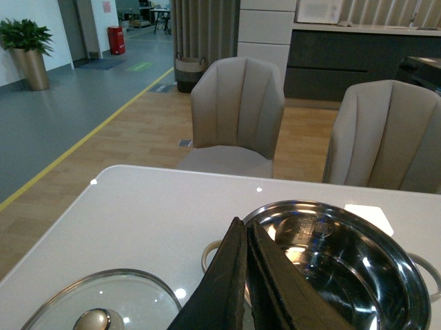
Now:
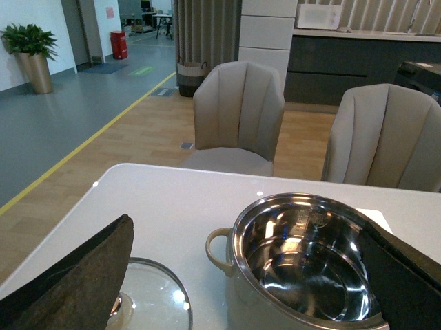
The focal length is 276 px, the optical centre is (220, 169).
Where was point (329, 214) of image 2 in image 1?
[336, 224]
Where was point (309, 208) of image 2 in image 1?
[314, 217]
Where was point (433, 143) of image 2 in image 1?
[439, 141]
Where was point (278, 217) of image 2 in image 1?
[280, 224]
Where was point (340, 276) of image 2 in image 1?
[346, 291]
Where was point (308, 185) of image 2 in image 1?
[311, 188]
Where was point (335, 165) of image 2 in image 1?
[337, 164]
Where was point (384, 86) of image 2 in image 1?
[388, 82]
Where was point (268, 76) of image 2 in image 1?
[268, 72]
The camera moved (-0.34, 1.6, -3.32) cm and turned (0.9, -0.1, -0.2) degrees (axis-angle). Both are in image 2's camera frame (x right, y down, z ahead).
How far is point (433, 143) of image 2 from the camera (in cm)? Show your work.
In image 1: (439, 141)
Lens distortion: small
Corrected for the turn = (439, 141) rotated by (-0.9, 0.1, 0.2) degrees = (440, 146)
Parallax in x = 440 - 433 = 7 px, too small to triangulate
Depth ~ 101.5 cm
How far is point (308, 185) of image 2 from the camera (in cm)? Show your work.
In image 1: (311, 188)
Lens distortion: small
Corrected for the turn = (311, 188) rotated by (-0.9, 0.1, 0.2) degrees = (312, 193)
Parallax in y = 193 - 185 = 8 px, too small to triangulate
Depth ~ 77.6 cm
